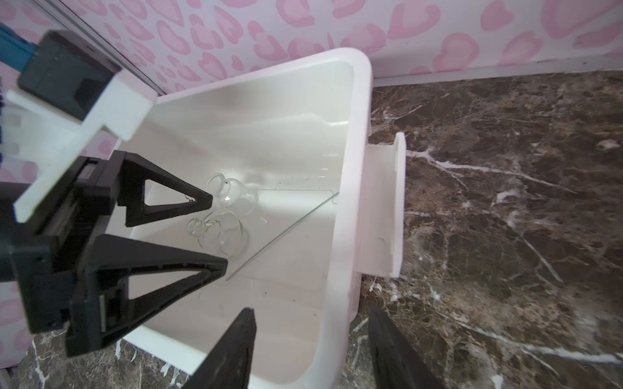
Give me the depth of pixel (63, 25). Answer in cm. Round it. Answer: Approximately 50 centimeters.
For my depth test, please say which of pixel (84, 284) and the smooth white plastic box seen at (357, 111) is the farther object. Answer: The smooth white plastic box seen at (357, 111), by depth.
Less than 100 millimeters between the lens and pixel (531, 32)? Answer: no
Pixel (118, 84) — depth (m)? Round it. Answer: 0.11 meters, roughly.
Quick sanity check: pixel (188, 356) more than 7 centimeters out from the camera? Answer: yes
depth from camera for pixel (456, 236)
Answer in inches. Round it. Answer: Depth: 10 inches.
